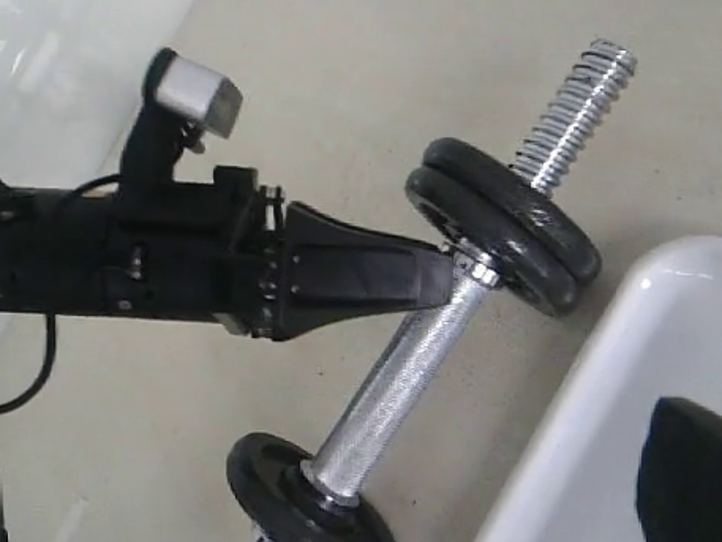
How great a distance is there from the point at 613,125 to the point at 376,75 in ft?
0.718

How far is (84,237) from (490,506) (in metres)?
0.213

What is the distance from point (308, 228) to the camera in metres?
0.299

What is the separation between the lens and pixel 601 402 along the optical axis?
0.342 metres

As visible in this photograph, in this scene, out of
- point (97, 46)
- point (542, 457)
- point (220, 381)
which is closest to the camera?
point (542, 457)

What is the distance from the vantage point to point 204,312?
0.999 ft

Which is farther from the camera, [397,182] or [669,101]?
[397,182]

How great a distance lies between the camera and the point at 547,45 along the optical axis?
0.464m

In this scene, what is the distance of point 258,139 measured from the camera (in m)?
0.657

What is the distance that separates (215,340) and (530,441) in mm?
291

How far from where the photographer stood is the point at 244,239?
0.998ft

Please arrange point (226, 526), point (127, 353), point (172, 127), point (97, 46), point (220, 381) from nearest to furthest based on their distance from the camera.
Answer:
point (172, 127)
point (226, 526)
point (220, 381)
point (127, 353)
point (97, 46)

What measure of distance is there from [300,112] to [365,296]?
364mm

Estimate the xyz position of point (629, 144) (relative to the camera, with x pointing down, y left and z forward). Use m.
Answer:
(-0.062, -0.131, 0.392)

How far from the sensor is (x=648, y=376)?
33.2 centimetres

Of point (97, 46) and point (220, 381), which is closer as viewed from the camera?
point (220, 381)

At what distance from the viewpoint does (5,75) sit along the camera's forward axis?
780 mm

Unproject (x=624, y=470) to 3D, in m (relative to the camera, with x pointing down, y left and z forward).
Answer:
(0.079, -0.105, 0.323)

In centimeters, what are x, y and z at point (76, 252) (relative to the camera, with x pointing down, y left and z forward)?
(-0.8, 11.4, 30.6)

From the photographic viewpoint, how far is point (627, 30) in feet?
1.395

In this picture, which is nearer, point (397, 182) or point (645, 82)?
point (645, 82)

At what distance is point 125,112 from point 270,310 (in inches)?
25.02

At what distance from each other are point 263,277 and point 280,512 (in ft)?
0.333
